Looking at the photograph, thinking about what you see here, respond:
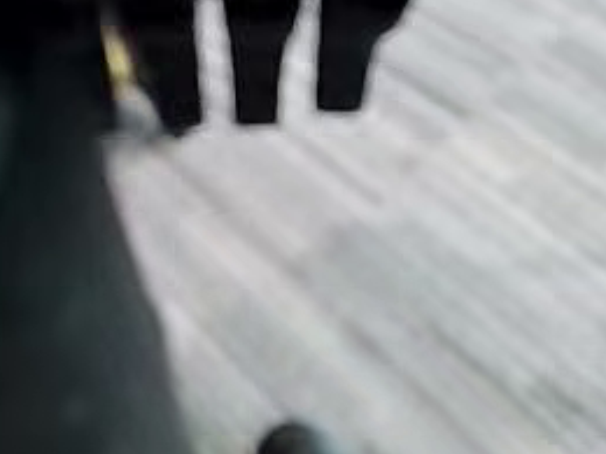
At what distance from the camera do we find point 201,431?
0.58m

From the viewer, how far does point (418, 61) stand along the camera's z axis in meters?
0.66

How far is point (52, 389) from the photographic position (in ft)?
0.25

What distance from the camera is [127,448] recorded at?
0.09m

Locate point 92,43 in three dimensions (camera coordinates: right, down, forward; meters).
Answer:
(-0.024, -0.020, 0.073)

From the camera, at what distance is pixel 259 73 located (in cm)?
11.3

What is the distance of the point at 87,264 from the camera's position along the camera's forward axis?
7.4 centimetres

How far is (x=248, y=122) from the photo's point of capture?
0.14 metres

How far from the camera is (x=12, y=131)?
0.205 feet

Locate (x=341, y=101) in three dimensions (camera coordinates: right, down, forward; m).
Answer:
(0.007, -0.024, 0.134)

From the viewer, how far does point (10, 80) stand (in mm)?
62
